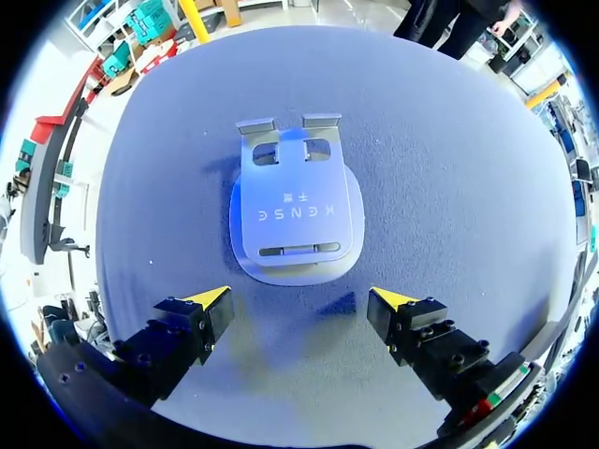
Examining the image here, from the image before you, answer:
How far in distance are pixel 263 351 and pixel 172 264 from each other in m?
0.09

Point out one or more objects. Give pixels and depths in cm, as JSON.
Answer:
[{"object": "silver metal phone stand", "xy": [295, 207], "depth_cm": 10.2}]

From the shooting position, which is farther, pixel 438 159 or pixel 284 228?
pixel 438 159

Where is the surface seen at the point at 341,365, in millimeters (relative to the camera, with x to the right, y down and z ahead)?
(28, 103, 109)

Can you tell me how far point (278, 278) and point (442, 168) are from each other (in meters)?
0.15

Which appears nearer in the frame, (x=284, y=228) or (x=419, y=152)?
(x=284, y=228)

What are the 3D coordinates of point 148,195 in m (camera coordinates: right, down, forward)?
(-0.123, -0.019, 0.124)

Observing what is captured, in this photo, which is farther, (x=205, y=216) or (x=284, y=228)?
(x=205, y=216)

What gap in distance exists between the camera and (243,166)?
10.6cm

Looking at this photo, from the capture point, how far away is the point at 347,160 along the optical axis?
4.91 inches

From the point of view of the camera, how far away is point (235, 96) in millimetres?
132

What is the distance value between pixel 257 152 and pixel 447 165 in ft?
0.48

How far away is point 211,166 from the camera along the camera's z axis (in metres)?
0.12

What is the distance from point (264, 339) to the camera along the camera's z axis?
11.2 centimetres

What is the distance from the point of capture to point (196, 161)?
12.6cm

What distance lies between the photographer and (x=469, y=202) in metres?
0.12

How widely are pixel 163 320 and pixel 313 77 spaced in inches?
7.47

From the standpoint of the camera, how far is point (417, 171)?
0.12m
